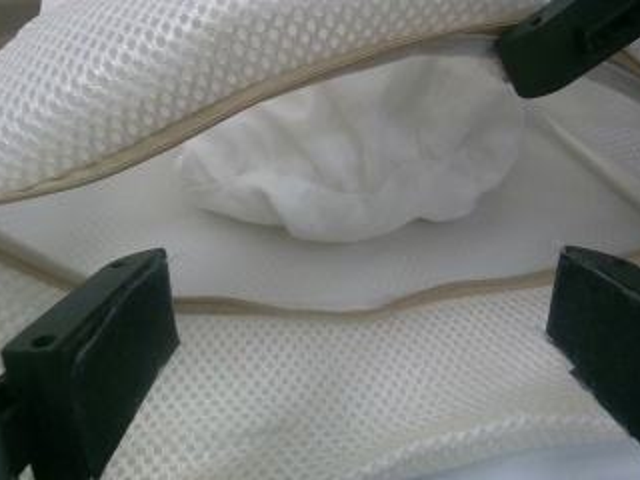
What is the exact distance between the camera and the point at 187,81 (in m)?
0.10

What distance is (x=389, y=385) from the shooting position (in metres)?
0.16

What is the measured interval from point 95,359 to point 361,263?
14.7cm

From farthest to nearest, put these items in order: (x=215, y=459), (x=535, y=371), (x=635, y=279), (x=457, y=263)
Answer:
(x=457, y=263), (x=535, y=371), (x=215, y=459), (x=635, y=279)

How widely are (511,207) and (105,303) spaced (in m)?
0.22

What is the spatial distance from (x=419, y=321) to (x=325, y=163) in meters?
0.08

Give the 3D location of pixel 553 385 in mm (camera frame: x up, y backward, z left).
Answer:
(-55, -163, -88)

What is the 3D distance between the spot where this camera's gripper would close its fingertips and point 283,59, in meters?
0.06

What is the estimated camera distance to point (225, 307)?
179 millimetres

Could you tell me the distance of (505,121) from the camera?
212 millimetres

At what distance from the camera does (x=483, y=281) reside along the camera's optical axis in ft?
0.65

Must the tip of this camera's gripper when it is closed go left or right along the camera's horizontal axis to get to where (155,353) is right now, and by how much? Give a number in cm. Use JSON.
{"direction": "left", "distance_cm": 4.2}

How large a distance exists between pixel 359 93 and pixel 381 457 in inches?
5.79

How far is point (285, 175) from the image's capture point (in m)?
0.20

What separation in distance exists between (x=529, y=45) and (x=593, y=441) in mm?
131

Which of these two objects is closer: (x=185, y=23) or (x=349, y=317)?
(x=185, y=23)

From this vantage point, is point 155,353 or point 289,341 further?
point 289,341

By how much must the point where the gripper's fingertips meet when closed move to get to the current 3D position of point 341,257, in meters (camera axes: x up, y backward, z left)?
(0.000, -0.091, -0.001)

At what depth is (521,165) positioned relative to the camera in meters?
0.26

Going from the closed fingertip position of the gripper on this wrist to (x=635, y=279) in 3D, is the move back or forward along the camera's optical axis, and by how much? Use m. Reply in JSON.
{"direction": "back", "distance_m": 0.038}

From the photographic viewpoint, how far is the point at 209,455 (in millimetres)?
140

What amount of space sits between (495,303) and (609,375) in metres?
0.12

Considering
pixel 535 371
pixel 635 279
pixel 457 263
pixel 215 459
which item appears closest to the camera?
pixel 635 279

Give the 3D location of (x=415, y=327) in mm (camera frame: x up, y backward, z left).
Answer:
(-36, -179, -39)

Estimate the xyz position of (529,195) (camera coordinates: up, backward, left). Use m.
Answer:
(0.025, -0.243, -0.117)

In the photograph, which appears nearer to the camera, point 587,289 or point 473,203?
point 587,289

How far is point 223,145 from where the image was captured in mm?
207
